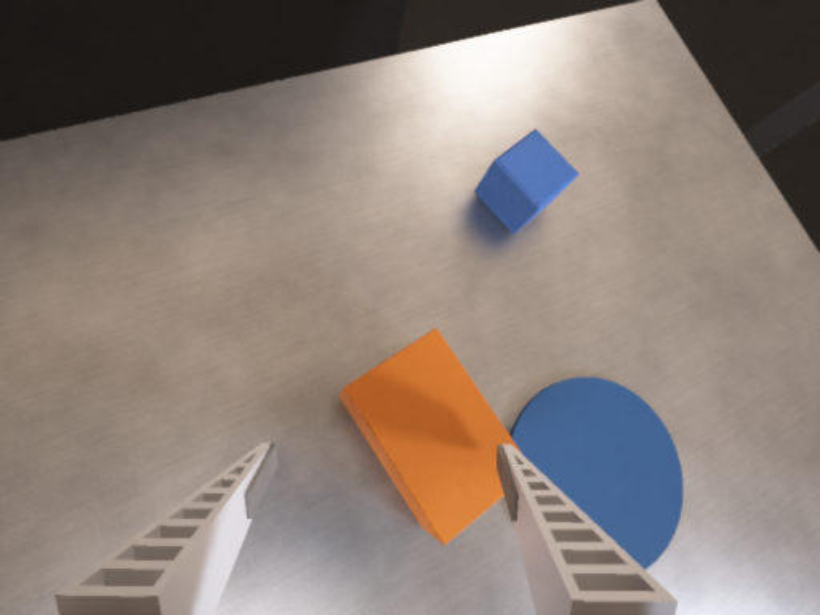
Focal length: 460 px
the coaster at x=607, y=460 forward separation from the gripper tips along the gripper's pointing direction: 4.4 centimeters
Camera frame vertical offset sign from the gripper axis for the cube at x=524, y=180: up
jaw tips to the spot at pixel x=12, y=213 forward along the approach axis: 5.2 centimeters
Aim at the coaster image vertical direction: down
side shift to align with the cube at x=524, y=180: right: 6.2 centimeters
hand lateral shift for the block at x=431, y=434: right: 1.7 centimeters
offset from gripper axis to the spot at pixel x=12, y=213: left: 16.5 centimeters; up: 8.4 centimeters
